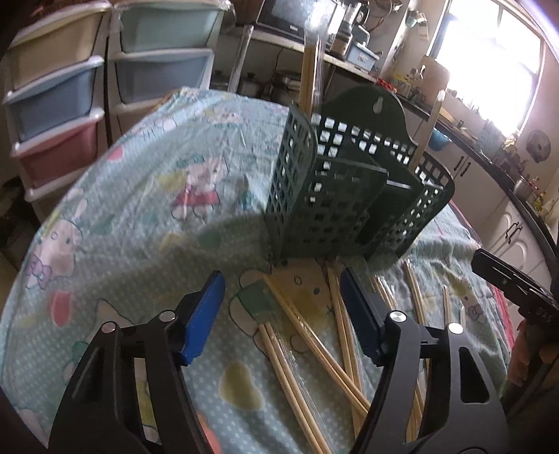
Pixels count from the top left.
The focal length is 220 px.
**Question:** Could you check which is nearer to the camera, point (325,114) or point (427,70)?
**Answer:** point (325,114)

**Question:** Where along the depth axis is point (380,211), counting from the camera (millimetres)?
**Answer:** 179

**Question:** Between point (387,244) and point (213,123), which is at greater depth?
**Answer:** point (213,123)

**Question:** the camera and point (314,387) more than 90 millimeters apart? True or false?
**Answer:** True

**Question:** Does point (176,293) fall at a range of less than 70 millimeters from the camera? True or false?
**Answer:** False

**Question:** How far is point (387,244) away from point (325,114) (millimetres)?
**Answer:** 155

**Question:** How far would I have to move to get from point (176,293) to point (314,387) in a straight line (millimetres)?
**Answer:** 122

